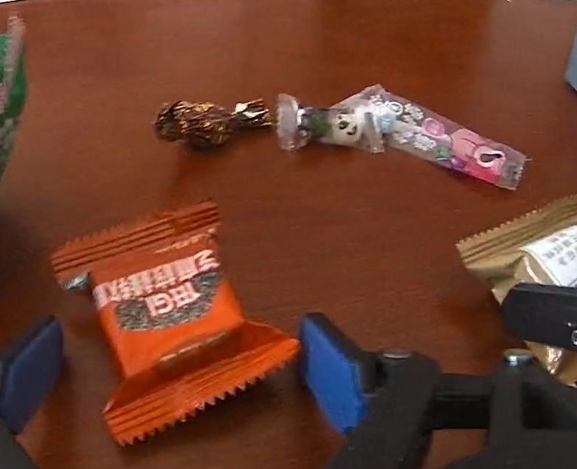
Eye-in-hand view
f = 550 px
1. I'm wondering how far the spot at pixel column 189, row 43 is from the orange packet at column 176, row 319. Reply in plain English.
The distance of the orange packet at column 176, row 319 from the spot at pixel column 189, row 43 is about 9.4 inches.
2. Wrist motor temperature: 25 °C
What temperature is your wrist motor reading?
25 °C
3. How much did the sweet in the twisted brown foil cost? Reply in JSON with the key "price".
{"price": "can't tell from the photo"}
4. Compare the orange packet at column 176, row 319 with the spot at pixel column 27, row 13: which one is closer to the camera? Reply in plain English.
When the orange packet at column 176, row 319 and the spot at pixel column 27, row 13 are compared by distance to the camera, the closer is the orange packet at column 176, row 319.
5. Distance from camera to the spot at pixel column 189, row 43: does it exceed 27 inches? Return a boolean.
False
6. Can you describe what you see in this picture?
Several wrapped snacks or sweets lie on a reddish-brown wooden surface, with parts of a black and blue gripper in the foreground.
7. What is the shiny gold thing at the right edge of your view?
It is a wrapped packet with a crimped edge and a white label, partly hidden by your gripper.
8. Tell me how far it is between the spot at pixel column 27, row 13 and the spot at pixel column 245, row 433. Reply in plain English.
Measured point to point, the spot at pixel column 27, row 13 and the spot at pixel column 245, row 433 are 14.0 inches apart.
